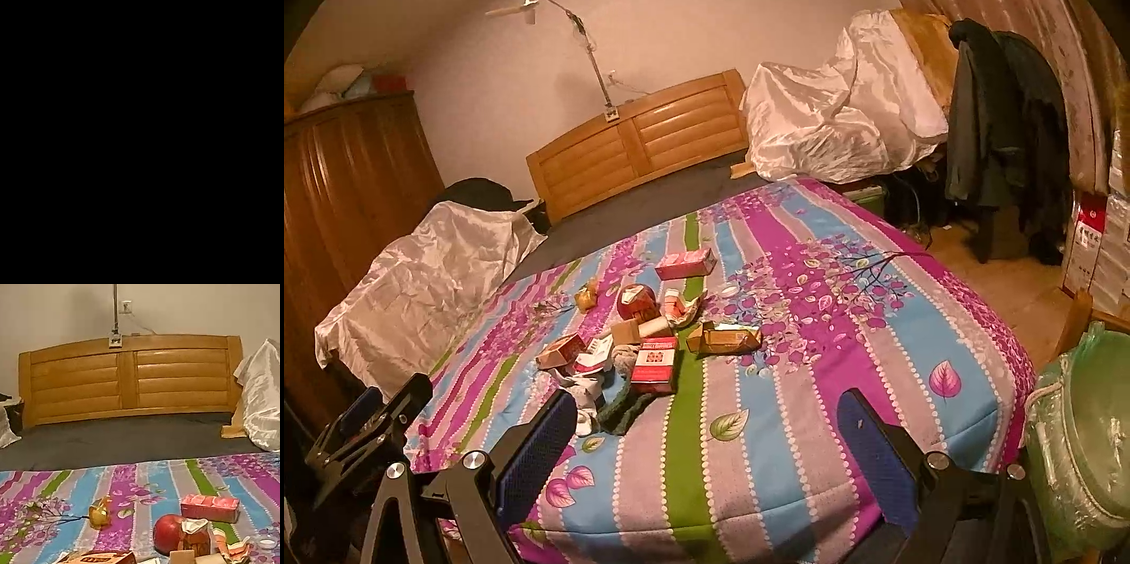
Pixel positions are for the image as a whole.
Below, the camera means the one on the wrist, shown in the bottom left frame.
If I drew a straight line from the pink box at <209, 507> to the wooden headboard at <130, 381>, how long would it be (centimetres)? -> approximately 148.4 centimetres
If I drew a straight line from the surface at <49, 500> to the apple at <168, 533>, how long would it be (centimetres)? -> approximately 38.9 centimetres
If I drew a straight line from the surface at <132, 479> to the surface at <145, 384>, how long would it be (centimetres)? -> approximately 116.6 centimetres
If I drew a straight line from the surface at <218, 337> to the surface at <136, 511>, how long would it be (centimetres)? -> approximately 160.0 centimetres
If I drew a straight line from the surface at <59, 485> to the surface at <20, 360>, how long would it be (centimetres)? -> approximately 144.6 centimetres
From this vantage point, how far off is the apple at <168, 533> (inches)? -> approximately 21.7 inches
